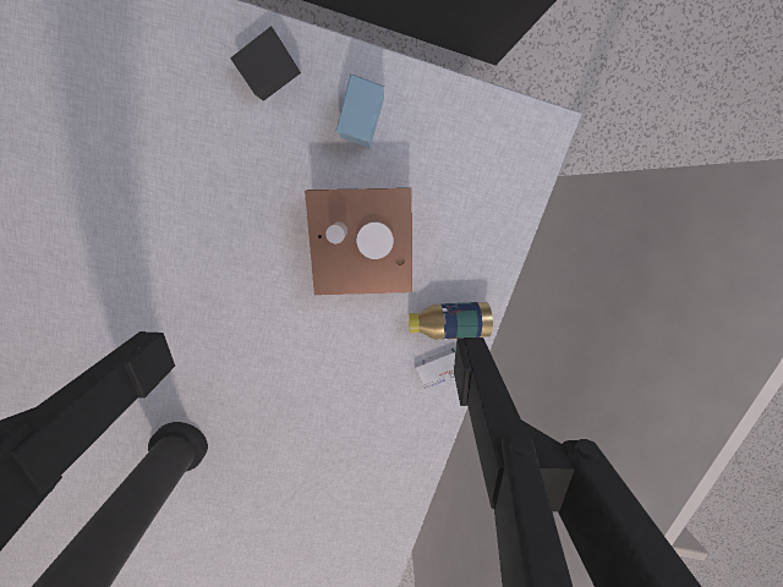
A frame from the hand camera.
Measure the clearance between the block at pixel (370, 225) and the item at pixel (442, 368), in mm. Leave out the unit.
134

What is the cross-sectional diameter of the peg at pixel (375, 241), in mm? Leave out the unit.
45

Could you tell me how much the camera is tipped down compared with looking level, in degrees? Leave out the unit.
73

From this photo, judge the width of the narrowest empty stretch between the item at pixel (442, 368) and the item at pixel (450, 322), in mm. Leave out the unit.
32

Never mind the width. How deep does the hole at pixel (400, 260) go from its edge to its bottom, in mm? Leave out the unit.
6

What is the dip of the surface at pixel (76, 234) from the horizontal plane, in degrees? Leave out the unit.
0

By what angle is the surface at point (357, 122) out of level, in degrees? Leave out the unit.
0

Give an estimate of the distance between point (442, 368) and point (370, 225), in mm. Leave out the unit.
265

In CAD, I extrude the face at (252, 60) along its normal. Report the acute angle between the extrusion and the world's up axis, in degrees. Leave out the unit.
0

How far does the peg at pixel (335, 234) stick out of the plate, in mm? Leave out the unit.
40

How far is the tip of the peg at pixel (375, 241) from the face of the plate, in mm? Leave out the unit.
11

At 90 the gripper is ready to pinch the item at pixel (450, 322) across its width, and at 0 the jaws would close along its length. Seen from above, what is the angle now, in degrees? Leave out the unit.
3

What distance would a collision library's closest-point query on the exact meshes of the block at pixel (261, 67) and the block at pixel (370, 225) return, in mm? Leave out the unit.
124

